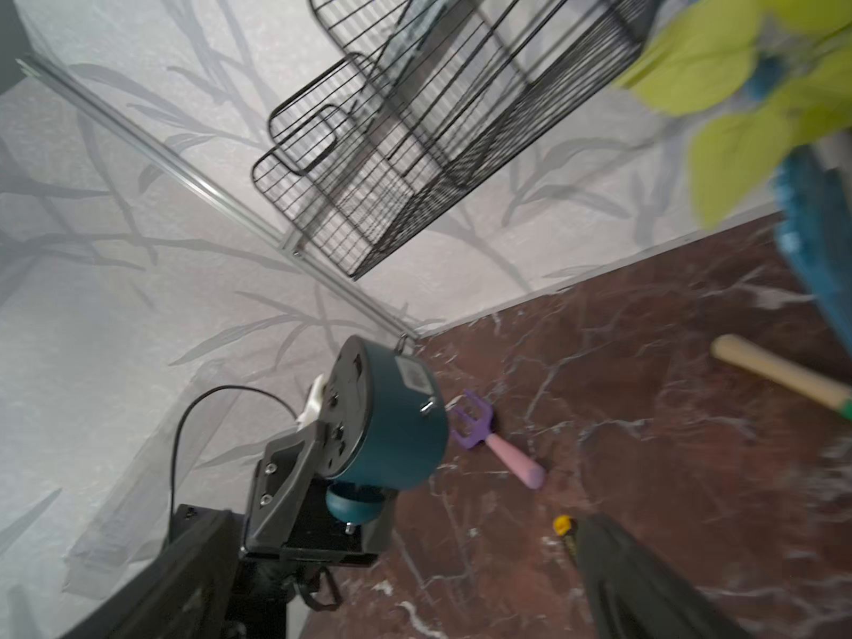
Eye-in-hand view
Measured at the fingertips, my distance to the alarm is 9.4 centimetres.
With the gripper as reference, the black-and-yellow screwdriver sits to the right.
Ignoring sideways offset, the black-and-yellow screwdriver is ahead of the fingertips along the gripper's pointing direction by 17.4 centimetres.
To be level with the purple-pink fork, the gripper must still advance 29.4 centimetres.
